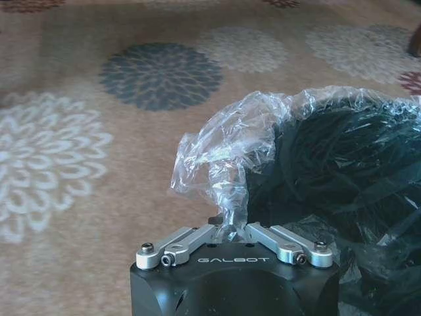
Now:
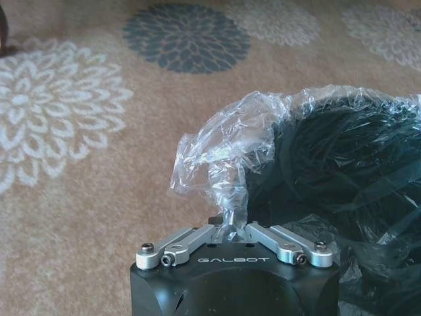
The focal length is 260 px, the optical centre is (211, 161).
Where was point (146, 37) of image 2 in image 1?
[121, 80]
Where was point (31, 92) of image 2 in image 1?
[12, 148]
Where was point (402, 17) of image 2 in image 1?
[361, 34]
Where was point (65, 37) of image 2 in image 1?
[43, 89]
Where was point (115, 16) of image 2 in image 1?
[91, 62]
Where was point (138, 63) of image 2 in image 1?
[115, 106]
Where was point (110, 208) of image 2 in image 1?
[97, 256]
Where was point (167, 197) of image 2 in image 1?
[152, 237]
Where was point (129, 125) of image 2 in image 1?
[110, 169]
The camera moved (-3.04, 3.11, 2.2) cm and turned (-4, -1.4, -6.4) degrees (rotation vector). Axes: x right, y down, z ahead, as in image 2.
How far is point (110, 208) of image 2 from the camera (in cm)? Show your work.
In image 1: (97, 256)
Lens distortion: small
Without the rotation = (97, 256) rotated by (4, 1.4, 6.4) degrees = (98, 223)
Shift in y = 223 - 208 = 15 px
Pixels from centre = 223 - 161 = 62 px
Depth = (focal length * move down - pixels from centre * move ahead) / shift = (260 * 3.11 - 62 * 2.2) / 15 = (808.6 - 136.4) / 15 = 672.2 / 15 = 44.8 cm
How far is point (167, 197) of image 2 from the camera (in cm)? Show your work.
In image 1: (152, 237)
Lens distortion: small
Without the rotation = (152, 237) rotated by (4, 1.4, 6.4) degrees = (153, 211)
Shift in x = 153 - 167 = -14 px
Pixels from centre = 153 - 211 = -58 px
Depth = (focal length * move right - pixels from centre * move ahead) / shift = (260 * (-3.04) - (-58) * 2.2) / (-14) = (-790.4 - (-127.6)) / (-14) = -662.8 / (-14) = 47.3 cm
